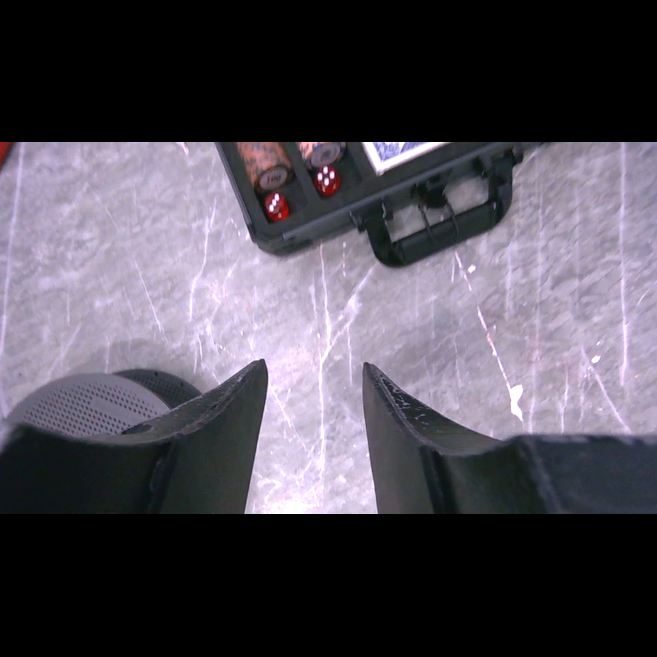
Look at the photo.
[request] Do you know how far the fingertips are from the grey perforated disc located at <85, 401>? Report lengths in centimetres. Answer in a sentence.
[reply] The Euclidean distance from the gripper fingertips to the grey perforated disc located at <85, 401> is 24.6 cm.
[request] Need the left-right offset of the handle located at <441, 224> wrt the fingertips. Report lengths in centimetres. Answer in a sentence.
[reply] Centering the tool tip on the handle located at <441, 224> calls for a sideways translation of 11.0 cm right.
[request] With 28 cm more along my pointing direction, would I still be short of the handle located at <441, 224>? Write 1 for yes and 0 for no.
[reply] 0
